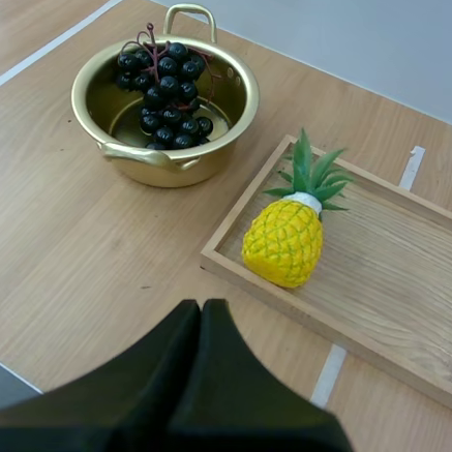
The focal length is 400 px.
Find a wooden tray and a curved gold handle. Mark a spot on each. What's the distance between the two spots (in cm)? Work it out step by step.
Wooden tray: at (426, 294), depth ≈ 34.0 cm
Curved gold handle: at (114, 151), depth ≈ 28.8 cm
Difference across the image ≈ 27.3 cm
Depth difference = 34.0 − 28.8 = 5.2 cm
Distance = √(difference across the image² + depth difference²) = √(27.3² + 5.2²) = 27.8 cm
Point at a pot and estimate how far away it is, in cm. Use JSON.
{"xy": [104, 110], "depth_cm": 39.2}
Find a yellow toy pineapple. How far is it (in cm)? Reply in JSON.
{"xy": [281, 249], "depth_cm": 28.9}
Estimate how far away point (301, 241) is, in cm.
29.4
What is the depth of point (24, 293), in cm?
31.8
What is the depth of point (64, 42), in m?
0.495
